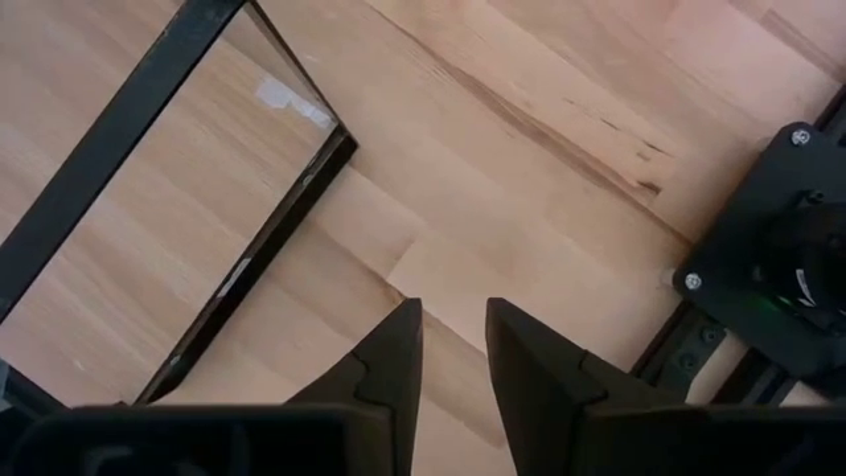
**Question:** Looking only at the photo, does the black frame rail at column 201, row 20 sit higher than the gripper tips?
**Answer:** Yes.

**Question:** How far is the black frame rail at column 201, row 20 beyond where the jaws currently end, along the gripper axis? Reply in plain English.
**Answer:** The black frame rail at column 201, row 20 is 1.6 cm ahead.

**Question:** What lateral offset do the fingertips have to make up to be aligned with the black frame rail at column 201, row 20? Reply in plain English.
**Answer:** Best guess: 6.2 cm to the left.

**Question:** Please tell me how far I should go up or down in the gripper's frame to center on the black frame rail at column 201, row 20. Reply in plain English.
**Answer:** Jog 6.9 cm up.

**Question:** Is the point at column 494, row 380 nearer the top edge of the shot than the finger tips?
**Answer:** No.

